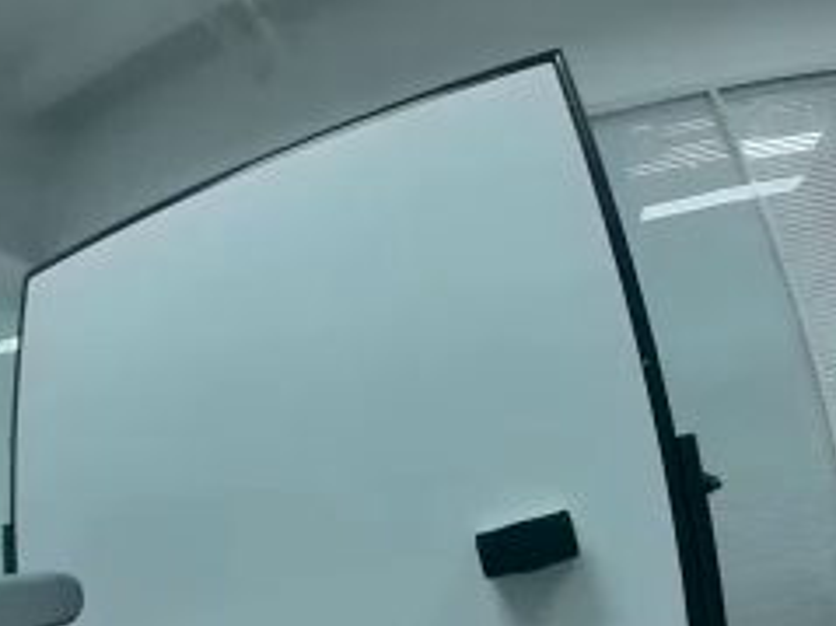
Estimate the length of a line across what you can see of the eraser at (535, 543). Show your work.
Actual size: about 10.7 cm
Opposite edges: (482, 559), (576, 532)
Size in pixels = sqrt((576 - 482)^2 + (559 - 532)^2) = 98 px
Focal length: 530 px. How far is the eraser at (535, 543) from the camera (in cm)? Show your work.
Distance = focal length * actual size / size in pixels = 530 * 10.7 / 98 = 57.9 cm
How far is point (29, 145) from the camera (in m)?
2.470
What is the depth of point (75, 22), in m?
2.055
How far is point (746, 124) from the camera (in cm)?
161.1
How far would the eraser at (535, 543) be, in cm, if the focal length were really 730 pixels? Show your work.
Distance = focal length * actual size / size in pixels = 730 * 10.7 / 98 = 79.7 cm
